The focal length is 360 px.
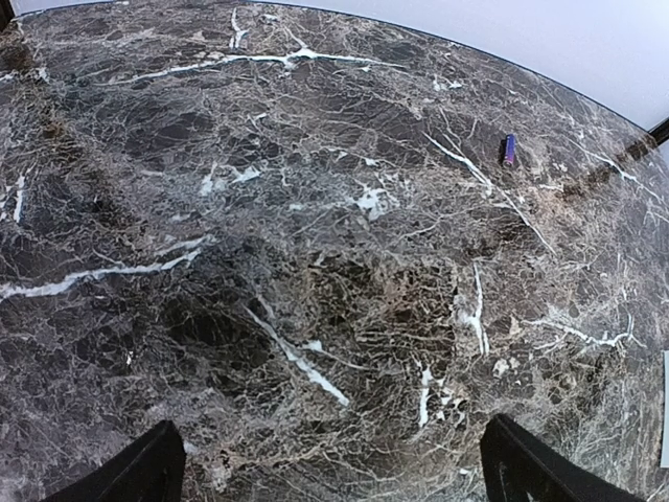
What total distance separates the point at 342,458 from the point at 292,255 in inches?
5.22

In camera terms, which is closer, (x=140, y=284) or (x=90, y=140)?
(x=140, y=284)

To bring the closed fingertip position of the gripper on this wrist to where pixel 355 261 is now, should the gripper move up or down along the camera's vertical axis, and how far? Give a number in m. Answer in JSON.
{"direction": "up", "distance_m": 0.048}

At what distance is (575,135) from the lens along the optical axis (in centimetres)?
38.3

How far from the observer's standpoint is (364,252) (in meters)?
0.245

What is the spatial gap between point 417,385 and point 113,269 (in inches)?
8.28

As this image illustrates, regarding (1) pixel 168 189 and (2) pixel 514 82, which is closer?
(1) pixel 168 189

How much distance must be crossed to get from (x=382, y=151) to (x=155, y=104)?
0.612 feet

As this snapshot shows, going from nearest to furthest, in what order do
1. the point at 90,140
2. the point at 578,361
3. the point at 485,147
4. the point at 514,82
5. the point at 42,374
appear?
the point at 42,374 < the point at 90,140 < the point at 578,361 < the point at 485,147 < the point at 514,82

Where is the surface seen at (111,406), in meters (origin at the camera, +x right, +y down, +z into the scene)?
(-0.126, 0.090, 0.172)

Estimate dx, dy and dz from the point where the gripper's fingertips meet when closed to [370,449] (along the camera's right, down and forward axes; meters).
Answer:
(0.025, 0.068, 0.108)

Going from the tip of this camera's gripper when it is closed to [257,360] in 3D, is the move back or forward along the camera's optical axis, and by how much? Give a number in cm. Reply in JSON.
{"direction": "forward", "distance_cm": 11.1}

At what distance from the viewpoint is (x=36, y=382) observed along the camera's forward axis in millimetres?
162

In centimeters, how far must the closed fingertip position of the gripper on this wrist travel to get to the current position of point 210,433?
12.4

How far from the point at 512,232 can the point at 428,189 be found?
0.089 metres

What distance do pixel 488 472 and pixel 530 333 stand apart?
8.29 inches

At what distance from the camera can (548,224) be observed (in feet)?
1.000

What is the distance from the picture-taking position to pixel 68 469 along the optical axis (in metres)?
0.150

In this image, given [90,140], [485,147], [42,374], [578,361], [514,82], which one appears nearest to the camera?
[42,374]

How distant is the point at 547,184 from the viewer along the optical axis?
1.066ft

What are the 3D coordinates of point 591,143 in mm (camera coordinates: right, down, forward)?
(371, -152, 391)

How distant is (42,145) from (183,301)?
0.176 m

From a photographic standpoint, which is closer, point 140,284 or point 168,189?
point 140,284

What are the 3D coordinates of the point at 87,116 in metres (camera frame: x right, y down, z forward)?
(-0.190, -0.108, 0.228)

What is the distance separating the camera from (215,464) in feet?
0.578

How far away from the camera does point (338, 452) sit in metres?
0.195

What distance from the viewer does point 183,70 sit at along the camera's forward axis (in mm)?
263
